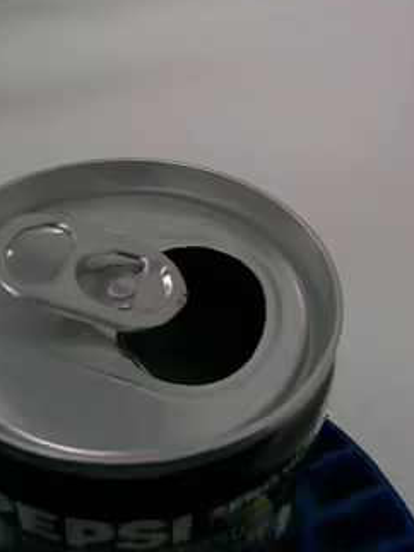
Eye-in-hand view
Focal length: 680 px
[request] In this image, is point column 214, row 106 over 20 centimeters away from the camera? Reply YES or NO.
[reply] YES
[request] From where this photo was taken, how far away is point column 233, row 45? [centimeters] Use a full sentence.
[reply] In camera coordinates, point column 233, row 45 has a depth of 38.4 centimeters.
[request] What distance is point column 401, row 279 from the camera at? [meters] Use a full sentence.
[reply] Seen from the camera, point column 401, row 279 lies at a depth of 0.239 meters.
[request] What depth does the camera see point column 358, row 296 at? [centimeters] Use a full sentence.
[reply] Relative to the camera, point column 358, row 296 sits at a depth of 23.3 centimeters.
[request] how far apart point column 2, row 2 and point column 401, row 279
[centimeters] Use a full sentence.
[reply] The estimated distance from point column 401, row 279 to point column 2, row 2 is 34.4 centimeters.
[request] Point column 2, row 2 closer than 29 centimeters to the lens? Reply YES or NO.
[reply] NO
